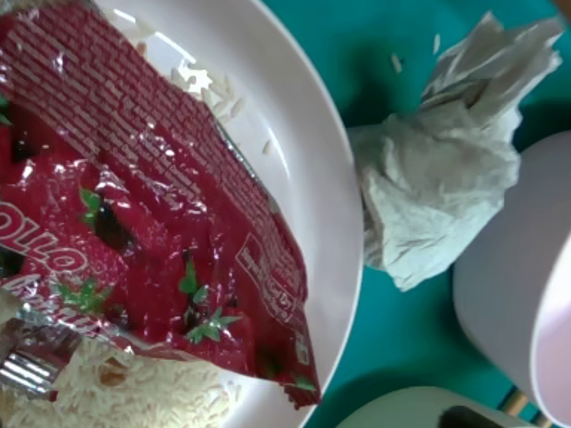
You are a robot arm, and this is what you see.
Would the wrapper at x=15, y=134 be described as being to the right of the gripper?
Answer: no
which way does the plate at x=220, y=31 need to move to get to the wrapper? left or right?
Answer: left
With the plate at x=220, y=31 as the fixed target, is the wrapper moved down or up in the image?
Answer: up
